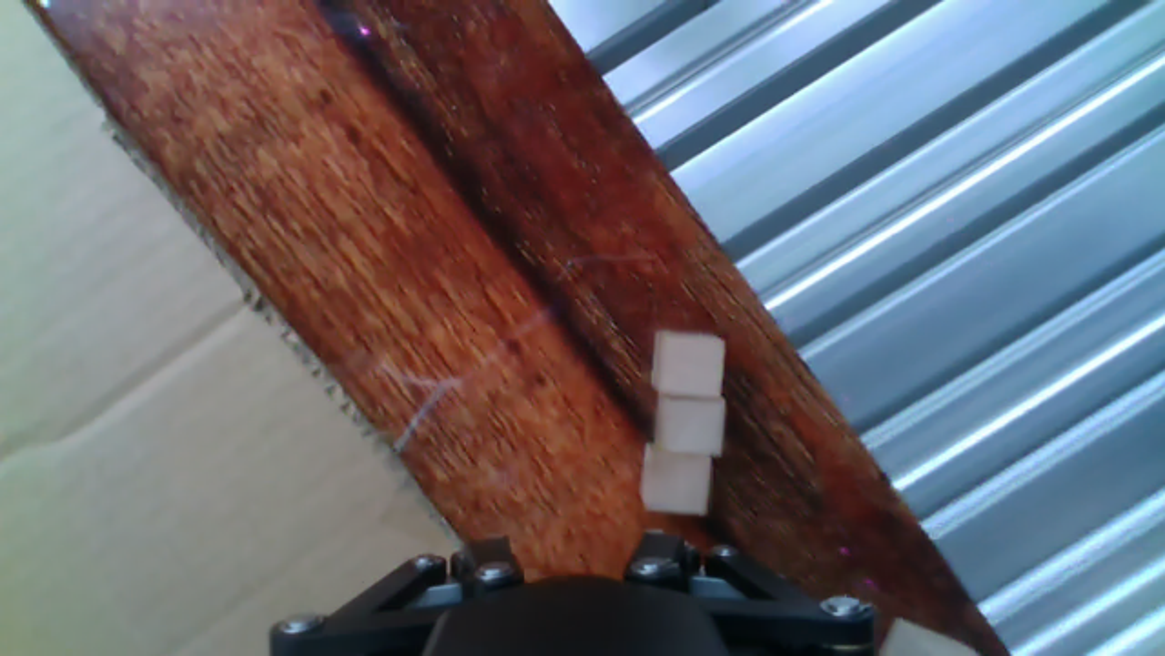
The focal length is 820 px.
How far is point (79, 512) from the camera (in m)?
0.27
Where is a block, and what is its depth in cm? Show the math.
Position in the image: (688, 352)
Edge pixels: (654, 361), (723, 367)
Apparent size = √((723 − 654)² + (367 − 361)²) = 69 px
Physical size ≈ 2.3 cm
Distance from the camera = focal length × physical size / apparent size = 820 × 2.3 / 69 = 27.3 cm
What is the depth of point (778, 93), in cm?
28.6
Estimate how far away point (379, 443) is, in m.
0.28
